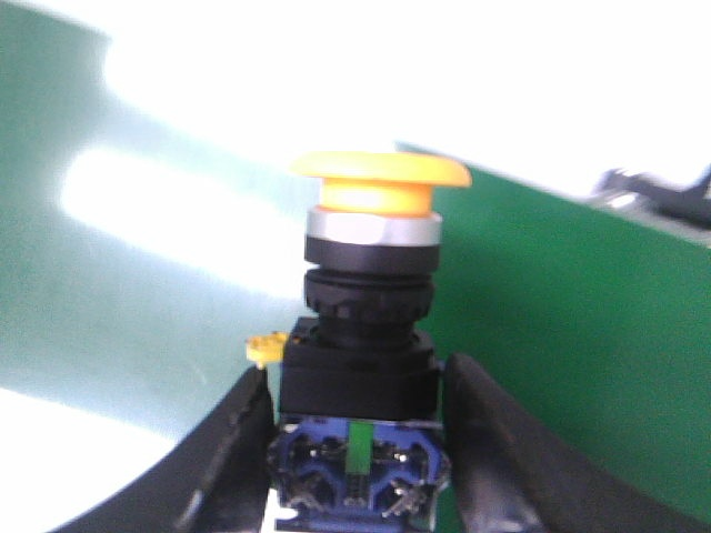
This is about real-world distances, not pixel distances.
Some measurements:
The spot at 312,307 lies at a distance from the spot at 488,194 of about 13 cm.
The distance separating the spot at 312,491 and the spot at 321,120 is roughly 15 cm.
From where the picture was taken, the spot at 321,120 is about 22 cm away.
